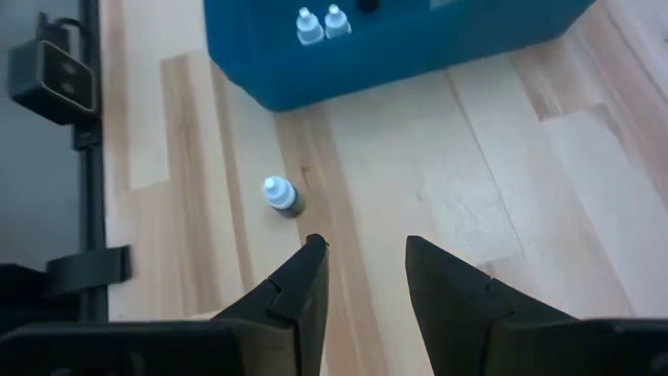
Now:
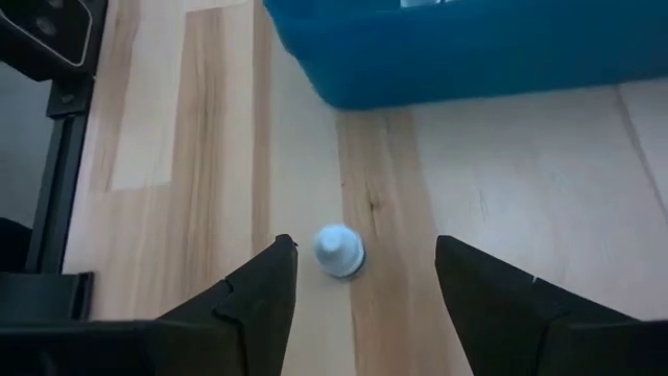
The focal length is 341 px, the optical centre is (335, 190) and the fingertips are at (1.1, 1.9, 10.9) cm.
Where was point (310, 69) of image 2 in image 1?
[251, 92]
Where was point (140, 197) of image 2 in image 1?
[151, 192]
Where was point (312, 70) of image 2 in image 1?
[253, 92]
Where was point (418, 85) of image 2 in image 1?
[321, 88]
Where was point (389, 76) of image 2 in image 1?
[300, 86]
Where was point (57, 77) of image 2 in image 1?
[77, 121]
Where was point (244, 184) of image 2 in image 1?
[220, 173]
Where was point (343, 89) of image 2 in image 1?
[276, 100]
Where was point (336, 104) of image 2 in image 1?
[272, 109]
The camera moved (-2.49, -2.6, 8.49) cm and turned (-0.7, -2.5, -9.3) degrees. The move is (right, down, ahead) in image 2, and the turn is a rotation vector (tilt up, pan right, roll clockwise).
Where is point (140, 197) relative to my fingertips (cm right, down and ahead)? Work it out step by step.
In image 1: (151, 192)
Lens distortion: small
Corrected for the turn = (151, 192) rotated by (0.7, 2.5, 9.3) degrees = (172, 160)
Shift in y = 160 - 197 = -37 px
Pixels from centre = 160 - 190 = -30 px
Depth = (focal length * move down - pixels from centre * move ahead) / shift = (341 * (-2.6) - (-30) * 8.49) / (-37) = (-886.6 - (-254.7)) / (-37) = -631.9 / (-37) = 17.1 cm
Right of the camera = (x - centre x) * depth / focal length = (140 - 335) * 17.1 / 341 = -9.8 cm
Down from the camera = (y - centre y) * depth / focal length = (197 - 190) * 17.1 / 341 = 0.4 cm
From the fingertips = (right, down, depth) - fingertips = (-9.8, 0.4, 17.1) - (1.1, 1.9, 10.9) = (-10.9, -1.5, 6.2) cm
Would the fingertips close on that exact spot? no
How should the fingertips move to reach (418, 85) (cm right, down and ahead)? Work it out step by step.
In image 1: (321, 88)
Lens distortion: small
Corrected for the turn = (321, 88) rotated by (0.7, 2.5, 9.3) degrees = (353, 84)
Shift in x = 353 - 418 = -65 px
Pixels from centre = 353 - 335 = 18 px
Depth = (focal length * move right - pixels from centre * move ahead) / shift = (341 * (-2.49) - 18 * 8.49) / (-65) = (-849.09 - 152.82) / (-65) = -1001.91 / (-65) = 15.4 cm
Right of the camera = (x - centre x) * depth / focal length = (418 - 335) * 15.4 / 341 = 3.7 cm
Down from the camera = (y - centre y) * depth / focal length = (85 - 190) * 15.4 / 341 = -4.7 cm
From the fingertips = (right, down, depth) - fingertips = (3.7, -4.7, 15.4) - (1.1, 1.9, 10.9) = (2.6, -6.6, 4.5) cm
Would the fingertips close on that exact spot? no
